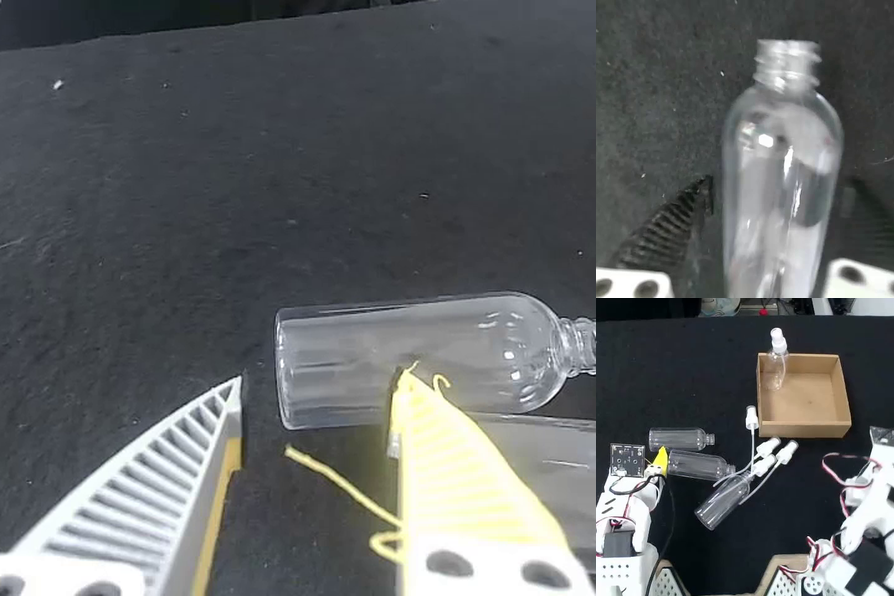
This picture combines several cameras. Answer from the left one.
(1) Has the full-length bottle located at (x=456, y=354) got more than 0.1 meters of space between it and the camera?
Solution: yes
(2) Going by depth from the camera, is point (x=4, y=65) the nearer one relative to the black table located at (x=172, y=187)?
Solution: no
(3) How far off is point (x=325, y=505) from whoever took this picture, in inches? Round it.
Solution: Its depth is about 8 inches.
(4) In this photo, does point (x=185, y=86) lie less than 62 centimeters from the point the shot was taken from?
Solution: yes
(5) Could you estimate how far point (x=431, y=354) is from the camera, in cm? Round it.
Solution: 21 centimeters or so.
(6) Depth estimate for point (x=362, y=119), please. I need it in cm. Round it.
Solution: The depth is 32 centimeters.
